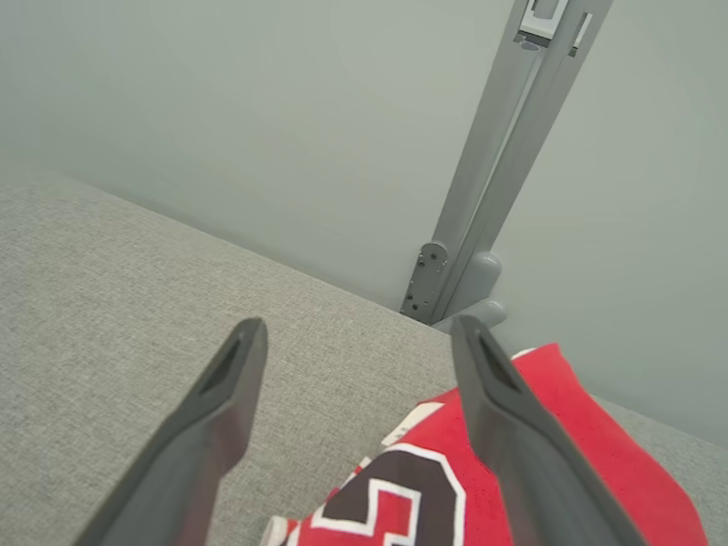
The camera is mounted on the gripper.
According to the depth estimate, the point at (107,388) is 197 millimetres from the camera.
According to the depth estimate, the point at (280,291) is 270 millimetres from the camera.
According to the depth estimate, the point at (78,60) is 517 millimetres from the camera.
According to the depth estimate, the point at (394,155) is 418 millimetres from the camera.
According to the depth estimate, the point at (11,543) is 148 millimetres from the camera.
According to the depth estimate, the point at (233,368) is 90 millimetres from the camera.
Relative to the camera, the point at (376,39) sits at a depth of 363 millimetres.
